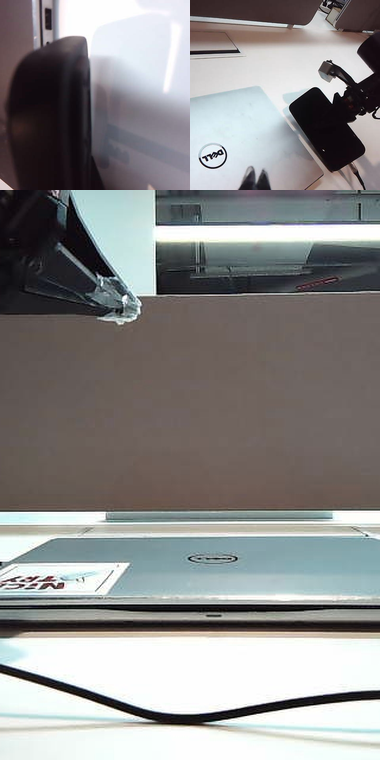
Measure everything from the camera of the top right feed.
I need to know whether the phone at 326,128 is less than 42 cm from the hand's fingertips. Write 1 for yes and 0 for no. 1
